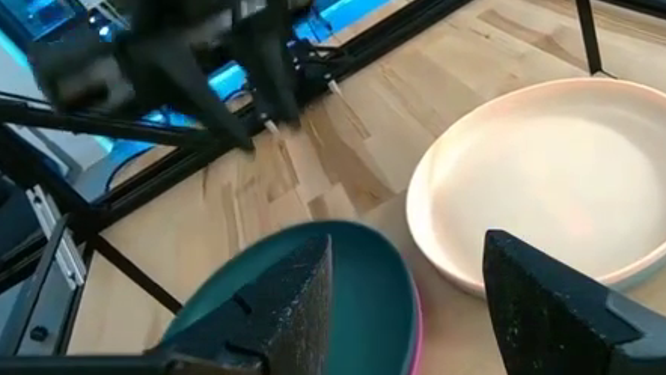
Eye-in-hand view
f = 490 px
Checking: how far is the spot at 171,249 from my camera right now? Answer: ~0.620 m
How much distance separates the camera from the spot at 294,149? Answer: ~0.653 m
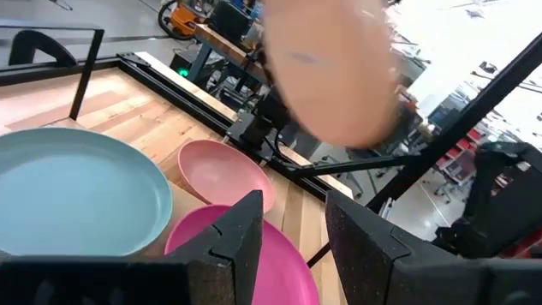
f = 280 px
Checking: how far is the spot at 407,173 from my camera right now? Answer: ~0.649 m
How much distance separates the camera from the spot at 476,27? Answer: ~3.657 m
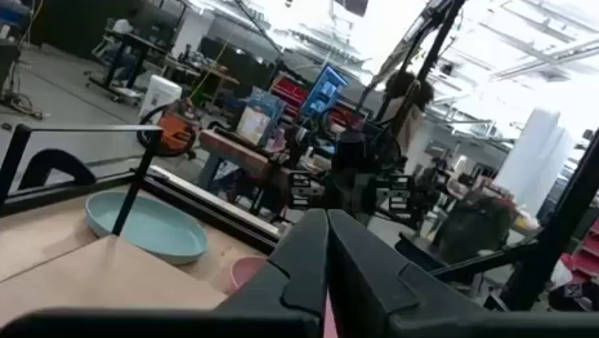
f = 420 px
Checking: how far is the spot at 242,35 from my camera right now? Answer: ~4.901 m
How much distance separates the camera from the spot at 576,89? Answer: ~4.124 m
